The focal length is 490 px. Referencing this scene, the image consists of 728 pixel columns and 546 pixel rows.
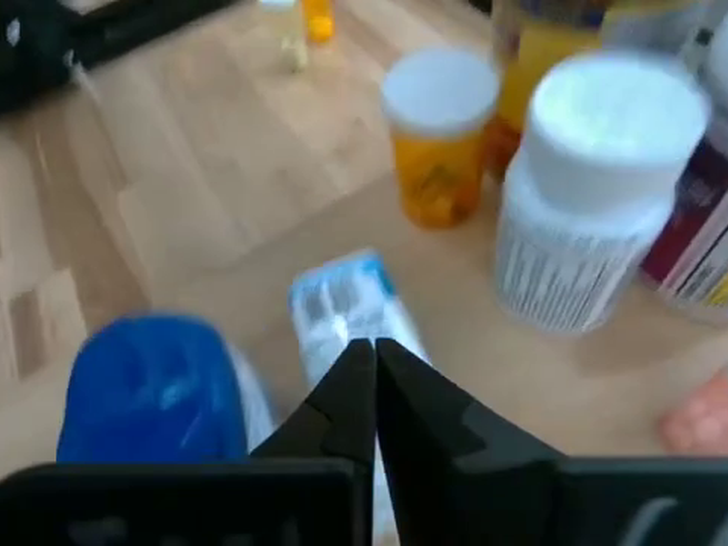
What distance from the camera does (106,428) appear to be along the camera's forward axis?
0.105 metres

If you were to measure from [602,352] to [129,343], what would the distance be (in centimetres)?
16.9

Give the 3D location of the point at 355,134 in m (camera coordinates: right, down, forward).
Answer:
(-0.006, -0.097, 0.345)

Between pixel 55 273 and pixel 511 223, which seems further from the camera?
pixel 55 273

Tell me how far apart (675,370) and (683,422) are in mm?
29

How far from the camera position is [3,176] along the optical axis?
0.373 metres

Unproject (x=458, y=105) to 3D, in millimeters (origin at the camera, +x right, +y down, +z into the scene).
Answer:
(35, -62, 184)

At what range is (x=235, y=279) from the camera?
0.778ft

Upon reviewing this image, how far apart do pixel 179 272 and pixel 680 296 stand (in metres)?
0.256

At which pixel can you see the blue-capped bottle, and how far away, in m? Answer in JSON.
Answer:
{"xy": [346, 304], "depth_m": 0.161}

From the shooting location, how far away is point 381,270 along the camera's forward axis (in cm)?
17.0

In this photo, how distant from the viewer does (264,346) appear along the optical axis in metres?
0.216

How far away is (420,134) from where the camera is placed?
185mm

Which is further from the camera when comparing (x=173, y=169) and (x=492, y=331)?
(x=173, y=169)

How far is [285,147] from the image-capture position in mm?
346

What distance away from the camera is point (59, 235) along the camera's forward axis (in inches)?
12.98

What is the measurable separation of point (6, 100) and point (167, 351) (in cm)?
43.3

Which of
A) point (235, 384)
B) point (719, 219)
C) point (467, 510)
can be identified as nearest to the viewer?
point (467, 510)
